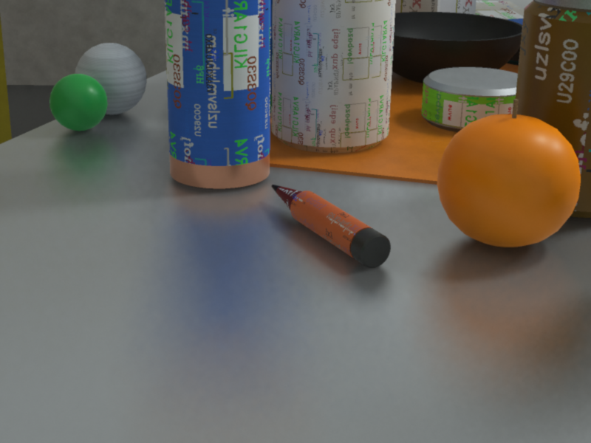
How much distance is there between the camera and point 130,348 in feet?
1.42

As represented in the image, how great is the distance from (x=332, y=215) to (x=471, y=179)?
0.257ft

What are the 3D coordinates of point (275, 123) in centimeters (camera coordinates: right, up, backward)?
(-1.5, 7.1, -71.4)

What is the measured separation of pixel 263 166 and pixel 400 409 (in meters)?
0.28

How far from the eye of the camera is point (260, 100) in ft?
2.03

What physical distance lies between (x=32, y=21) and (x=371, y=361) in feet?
12.54

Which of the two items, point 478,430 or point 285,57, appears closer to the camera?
point 478,430

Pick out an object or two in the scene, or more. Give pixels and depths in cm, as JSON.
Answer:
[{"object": "marker", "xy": [336, 226], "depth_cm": 53.2}, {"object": "ball", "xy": [115, 74], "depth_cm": 76.1}]

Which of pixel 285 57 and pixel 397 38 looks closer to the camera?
pixel 285 57

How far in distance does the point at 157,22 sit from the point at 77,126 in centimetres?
336.1

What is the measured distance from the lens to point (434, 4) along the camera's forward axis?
1.02 meters

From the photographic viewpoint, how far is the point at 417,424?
1.247ft

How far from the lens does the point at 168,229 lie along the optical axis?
56.4 cm

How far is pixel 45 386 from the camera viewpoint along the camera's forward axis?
0.40 meters

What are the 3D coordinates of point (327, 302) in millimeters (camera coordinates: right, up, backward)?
(16, -39, -479)

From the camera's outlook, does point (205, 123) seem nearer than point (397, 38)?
Yes

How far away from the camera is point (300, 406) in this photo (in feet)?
1.28

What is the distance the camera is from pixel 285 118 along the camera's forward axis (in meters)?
0.70
